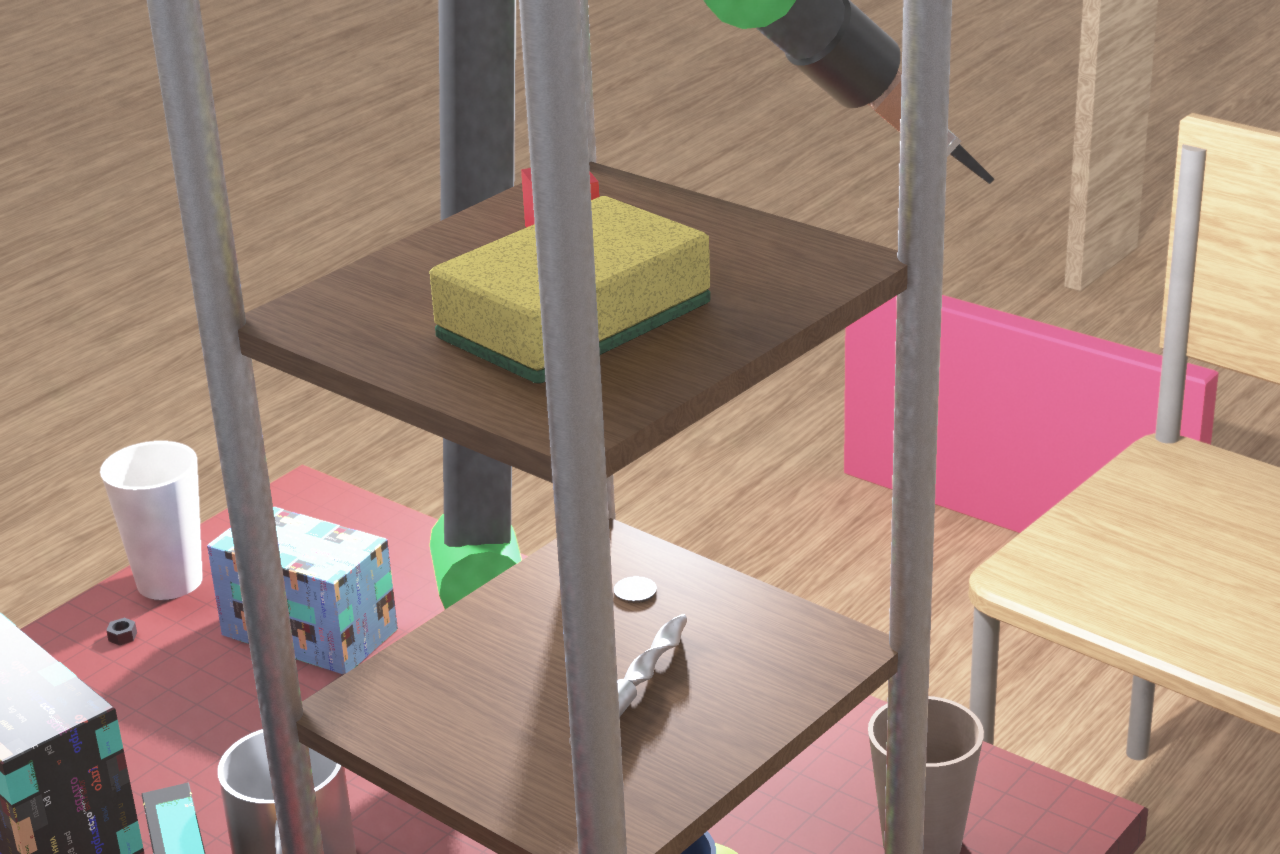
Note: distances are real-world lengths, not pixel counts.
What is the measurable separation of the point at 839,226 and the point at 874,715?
2.862 m

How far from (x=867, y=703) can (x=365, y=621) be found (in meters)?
0.368

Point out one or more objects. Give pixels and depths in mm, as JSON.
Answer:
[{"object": "nut", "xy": [121, 631], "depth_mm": 1574}, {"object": "sponge", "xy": [630, 287], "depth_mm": 940}]

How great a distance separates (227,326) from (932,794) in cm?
55.4

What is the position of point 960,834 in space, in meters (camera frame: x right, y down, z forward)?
(0.201, 0.256, 1.322)

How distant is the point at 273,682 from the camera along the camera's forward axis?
3.518 feet

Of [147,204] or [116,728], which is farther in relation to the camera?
[147,204]

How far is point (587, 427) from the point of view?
835mm

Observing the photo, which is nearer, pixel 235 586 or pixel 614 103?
pixel 235 586

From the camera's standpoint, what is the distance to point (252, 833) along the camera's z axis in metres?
1.291

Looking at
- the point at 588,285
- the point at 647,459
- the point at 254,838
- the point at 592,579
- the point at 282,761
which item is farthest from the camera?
the point at 647,459

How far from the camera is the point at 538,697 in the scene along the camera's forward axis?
110.0cm

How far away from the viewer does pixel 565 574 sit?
2.860ft

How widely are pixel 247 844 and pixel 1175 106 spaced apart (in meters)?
3.710

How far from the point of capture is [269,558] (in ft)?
3.409

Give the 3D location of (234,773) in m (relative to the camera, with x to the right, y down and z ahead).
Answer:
(-0.256, 0.218, 1.329)

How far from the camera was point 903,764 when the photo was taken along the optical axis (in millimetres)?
1156

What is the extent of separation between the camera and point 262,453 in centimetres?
101.5
